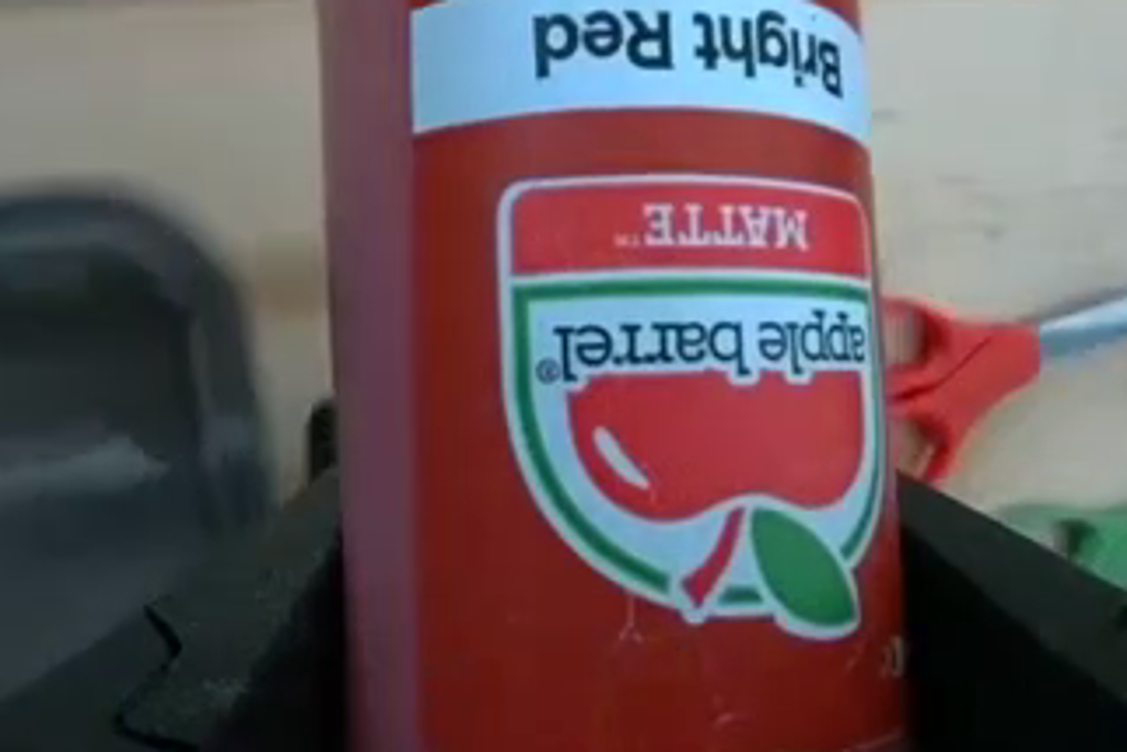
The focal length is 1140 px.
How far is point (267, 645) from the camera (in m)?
0.069
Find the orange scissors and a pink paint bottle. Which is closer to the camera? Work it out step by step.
Orange scissors: pixel (981, 358), depth ≈ 28.9 cm
Pink paint bottle: pixel (624, 526), depth ≈ 6.9 cm
Depths: 6.9 < 28.9
Answer: pink paint bottle
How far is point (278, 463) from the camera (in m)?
0.249
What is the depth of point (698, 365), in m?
0.071
